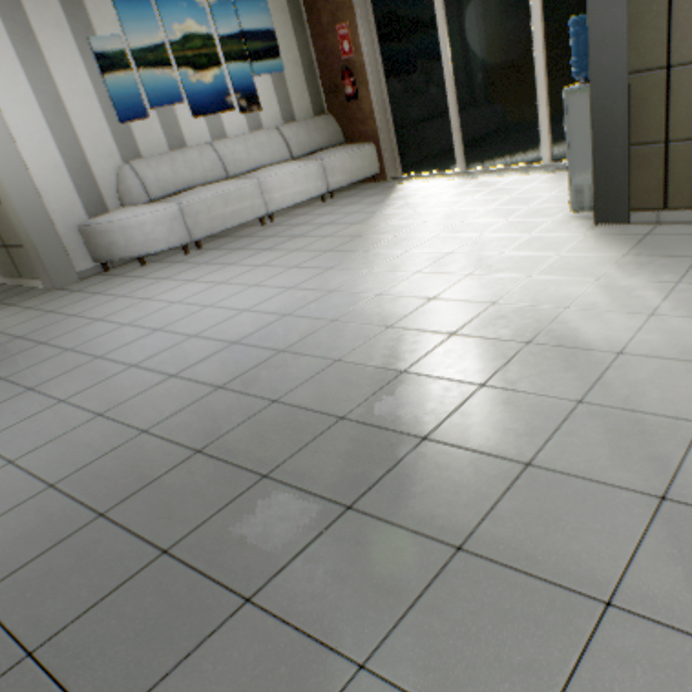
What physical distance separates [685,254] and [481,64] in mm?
5291

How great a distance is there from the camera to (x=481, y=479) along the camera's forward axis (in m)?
2.15

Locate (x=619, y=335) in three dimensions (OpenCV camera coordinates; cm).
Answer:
(145, -6, 296)

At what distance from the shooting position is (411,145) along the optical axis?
30.6 ft

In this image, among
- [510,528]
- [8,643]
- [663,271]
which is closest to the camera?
[510,528]

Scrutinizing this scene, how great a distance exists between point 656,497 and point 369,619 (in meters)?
1.03

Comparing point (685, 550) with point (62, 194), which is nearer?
point (685, 550)

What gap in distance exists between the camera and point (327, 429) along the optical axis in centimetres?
278

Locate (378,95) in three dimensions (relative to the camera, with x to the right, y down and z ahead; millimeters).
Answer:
(552, -3751, 9228)

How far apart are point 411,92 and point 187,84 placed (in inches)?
123

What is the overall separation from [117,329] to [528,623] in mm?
4439

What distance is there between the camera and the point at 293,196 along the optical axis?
27.8 ft

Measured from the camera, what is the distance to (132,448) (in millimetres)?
3090

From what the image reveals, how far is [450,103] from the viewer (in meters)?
8.52

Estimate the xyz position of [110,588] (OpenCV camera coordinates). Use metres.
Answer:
(-0.83, 0.87, 2.12)

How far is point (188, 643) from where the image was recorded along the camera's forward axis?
5.86 feet

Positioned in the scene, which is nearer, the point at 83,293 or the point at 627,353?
the point at 627,353

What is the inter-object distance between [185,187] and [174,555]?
259 inches

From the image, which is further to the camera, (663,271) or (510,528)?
(663,271)

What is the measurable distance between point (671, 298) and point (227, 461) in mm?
2600

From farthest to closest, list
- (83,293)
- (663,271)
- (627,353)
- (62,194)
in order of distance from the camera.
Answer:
(62,194) → (83,293) → (663,271) → (627,353)

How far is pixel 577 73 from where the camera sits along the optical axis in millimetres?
4914

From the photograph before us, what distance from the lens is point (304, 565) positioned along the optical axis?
1.97 meters
